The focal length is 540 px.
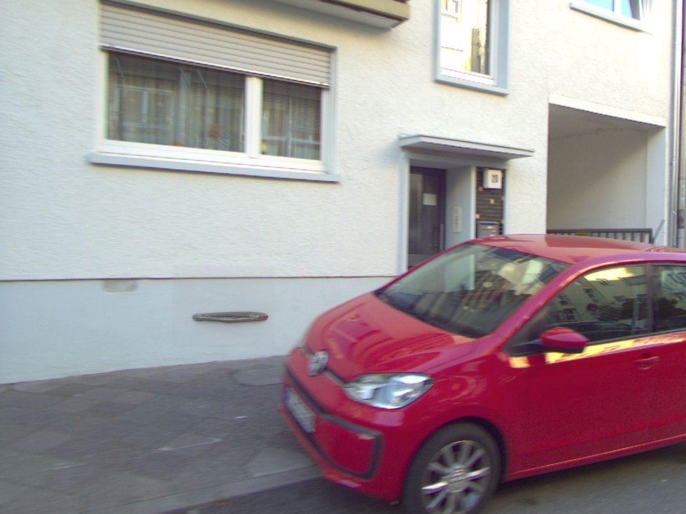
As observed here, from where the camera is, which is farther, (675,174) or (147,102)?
(675,174)

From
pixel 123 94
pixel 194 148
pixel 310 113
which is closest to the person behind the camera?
pixel 123 94

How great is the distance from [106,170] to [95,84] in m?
0.81

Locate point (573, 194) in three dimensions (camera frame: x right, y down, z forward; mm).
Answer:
(4692, -1228, 10914)

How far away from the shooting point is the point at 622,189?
995 centimetres

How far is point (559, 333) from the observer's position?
295cm

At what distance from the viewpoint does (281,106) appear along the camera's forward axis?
6322mm

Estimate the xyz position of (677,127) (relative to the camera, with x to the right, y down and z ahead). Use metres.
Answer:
(5.82, -2.16, 9.25)

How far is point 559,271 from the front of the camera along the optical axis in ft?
10.9

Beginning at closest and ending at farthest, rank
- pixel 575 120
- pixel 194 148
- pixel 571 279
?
pixel 571 279 < pixel 194 148 < pixel 575 120

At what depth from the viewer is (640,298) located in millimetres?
3470

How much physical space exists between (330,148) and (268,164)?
0.75 meters

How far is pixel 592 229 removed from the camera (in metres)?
10.3

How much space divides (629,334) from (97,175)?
180 inches

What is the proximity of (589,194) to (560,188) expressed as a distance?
2.37ft

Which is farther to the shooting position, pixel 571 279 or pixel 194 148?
pixel 194 148

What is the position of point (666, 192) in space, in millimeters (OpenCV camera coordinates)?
(5612, -1075, 9258)

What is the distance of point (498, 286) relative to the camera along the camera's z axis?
184 inches

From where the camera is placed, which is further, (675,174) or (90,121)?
(675,174)

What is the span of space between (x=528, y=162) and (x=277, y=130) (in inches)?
145

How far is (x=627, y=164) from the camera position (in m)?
9.87

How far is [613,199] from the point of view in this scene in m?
10.1

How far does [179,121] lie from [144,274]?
5.52 feet
